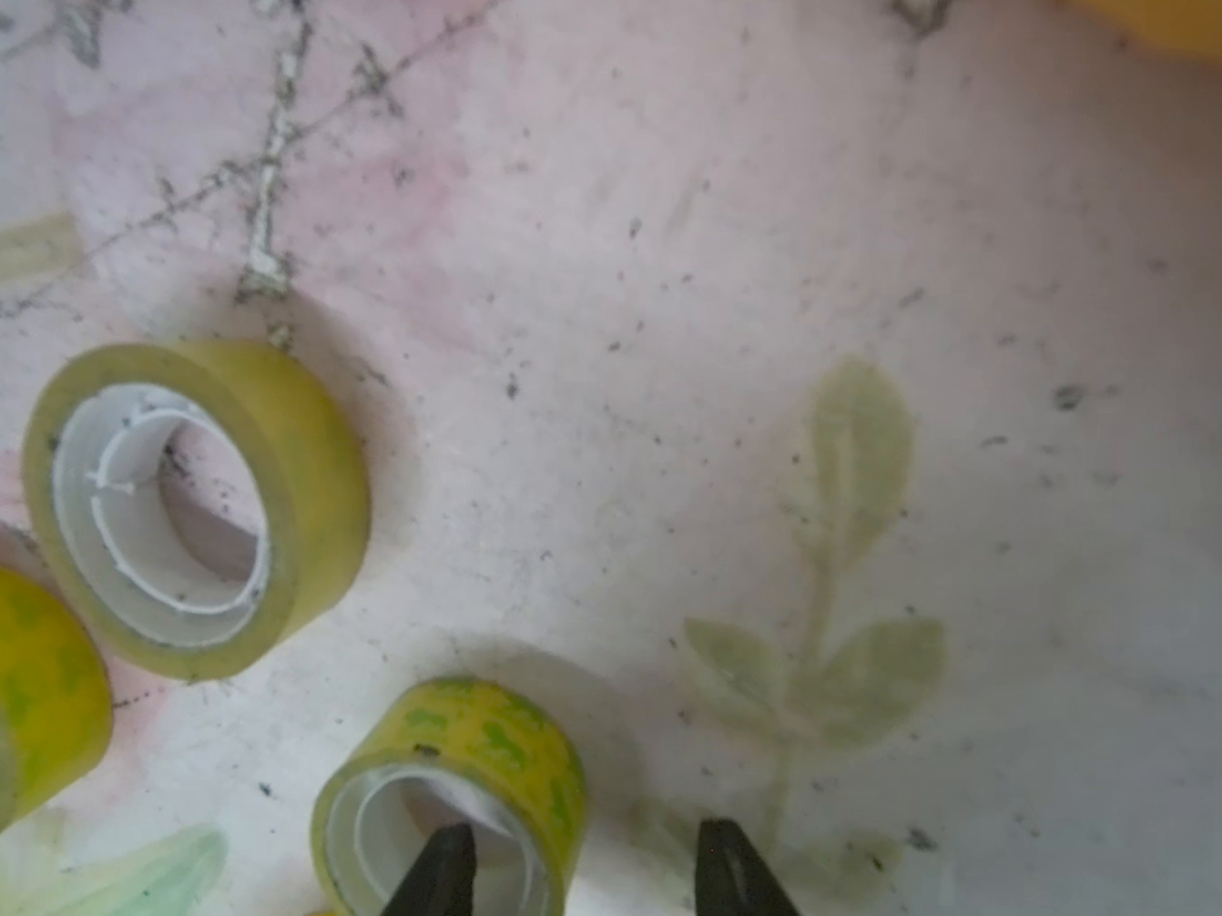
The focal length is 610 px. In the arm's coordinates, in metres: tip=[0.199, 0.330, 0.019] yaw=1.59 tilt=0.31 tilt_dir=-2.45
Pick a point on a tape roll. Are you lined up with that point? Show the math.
Tape roll: pixel (189, 590)
Where the gripper would land: (581, 860)
Offset right in the picture ≈ -0.063 m
Offset up in the picture ≈ 0.037 m
Picture right, in the arm's axes = (cos(yaw), sin(yaw)) = (cos(1.59), sin(1.59)) = (-0.019, 1.000)
Picture up, in the arm's axes = (-sin(yaw), cos(yaw)) = (-1.000, -0.019)
Move = offset right · picture right + offset up · picture up = -0.063 · (-0.019, 1.000) + 0.037 · (-1.000, -0.019) = (-0.036, -0.064) m
Target = tip + move = (0.199, 0.330) + (-0.036, -0.064) = (0.163, 0.266) m
Distance to move = √((-0.036)² + (-0.064)²) = 0.073 m
Lined up (within 0.02 m)? 0.073 ≥ 0.02, so no
